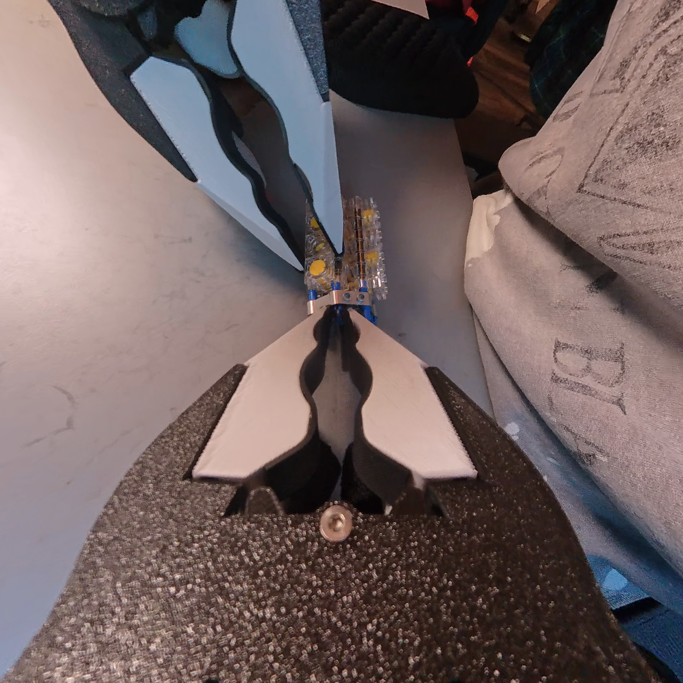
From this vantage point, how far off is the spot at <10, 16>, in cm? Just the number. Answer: 17.0
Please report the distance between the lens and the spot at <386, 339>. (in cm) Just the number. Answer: 11.1
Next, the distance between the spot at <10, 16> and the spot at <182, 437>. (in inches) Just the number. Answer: 11.2
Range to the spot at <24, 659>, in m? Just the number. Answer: 0.042
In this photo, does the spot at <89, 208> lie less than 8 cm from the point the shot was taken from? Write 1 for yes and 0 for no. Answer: 0
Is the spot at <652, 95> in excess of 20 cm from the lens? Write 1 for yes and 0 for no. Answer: 0
